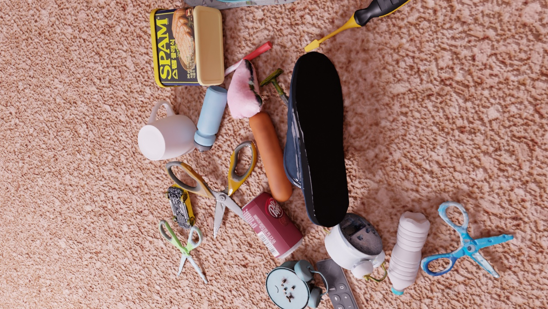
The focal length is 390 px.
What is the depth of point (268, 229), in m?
0.673
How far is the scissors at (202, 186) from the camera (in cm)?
75.9
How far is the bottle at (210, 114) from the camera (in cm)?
73.2
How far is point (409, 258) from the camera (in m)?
0.592
